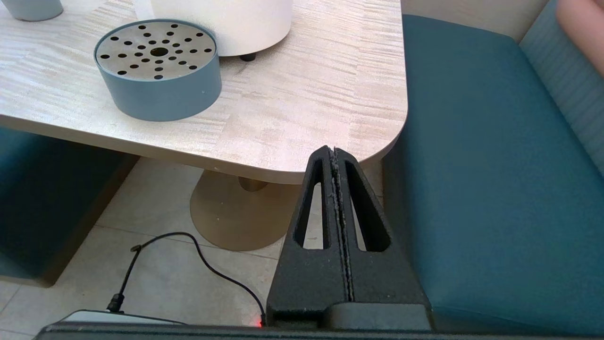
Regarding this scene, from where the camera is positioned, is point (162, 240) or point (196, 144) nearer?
point (196, 144)

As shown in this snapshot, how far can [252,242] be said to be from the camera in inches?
38.82

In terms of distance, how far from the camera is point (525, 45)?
1318mm

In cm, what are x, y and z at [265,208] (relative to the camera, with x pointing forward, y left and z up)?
(106.7, 12.7, -13.4)

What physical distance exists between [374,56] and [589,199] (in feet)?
2.186

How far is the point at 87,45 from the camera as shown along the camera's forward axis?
15.97 inches

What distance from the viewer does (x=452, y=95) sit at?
0.898 meters

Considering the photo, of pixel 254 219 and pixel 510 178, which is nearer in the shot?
pixel 510 178

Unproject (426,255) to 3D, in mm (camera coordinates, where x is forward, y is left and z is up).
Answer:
(584, -243, -165)

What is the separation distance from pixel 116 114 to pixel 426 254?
1.838ft

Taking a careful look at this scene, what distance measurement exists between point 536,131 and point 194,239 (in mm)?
1060

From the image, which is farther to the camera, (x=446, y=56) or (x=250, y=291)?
(x=446, y=56)

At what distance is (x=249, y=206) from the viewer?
1067mm

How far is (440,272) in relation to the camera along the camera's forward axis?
0.558m

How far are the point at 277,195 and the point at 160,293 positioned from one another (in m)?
0.476

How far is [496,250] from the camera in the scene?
1.932 feet

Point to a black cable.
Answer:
(200, 253)

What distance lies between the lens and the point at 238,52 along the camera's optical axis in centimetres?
37.7
